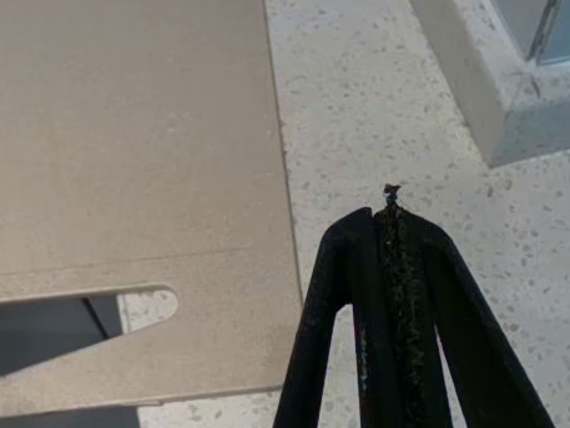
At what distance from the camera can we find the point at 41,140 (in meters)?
0.36

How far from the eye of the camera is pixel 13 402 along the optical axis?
0.30 metres

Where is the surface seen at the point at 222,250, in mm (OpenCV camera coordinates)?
(-25, 15, 326)

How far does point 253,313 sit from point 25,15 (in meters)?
0.19

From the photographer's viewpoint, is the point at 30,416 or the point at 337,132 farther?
the point at 337,132

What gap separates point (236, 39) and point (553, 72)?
148 mm

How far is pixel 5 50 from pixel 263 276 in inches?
6.78

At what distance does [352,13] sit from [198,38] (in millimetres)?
75

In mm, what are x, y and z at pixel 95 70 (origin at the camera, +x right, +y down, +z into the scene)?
(-87, -66, 375)

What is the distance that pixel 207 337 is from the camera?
309 millimetres

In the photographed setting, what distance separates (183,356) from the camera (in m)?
0.31

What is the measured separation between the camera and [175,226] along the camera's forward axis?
0.33 m

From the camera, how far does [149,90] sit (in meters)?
0.37

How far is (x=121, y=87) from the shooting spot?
1.213 ft

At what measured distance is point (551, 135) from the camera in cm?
33.5

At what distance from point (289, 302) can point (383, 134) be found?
92mm

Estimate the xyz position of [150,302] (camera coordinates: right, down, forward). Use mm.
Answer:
(-54, 36, 320)

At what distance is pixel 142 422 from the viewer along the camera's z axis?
0.980ft
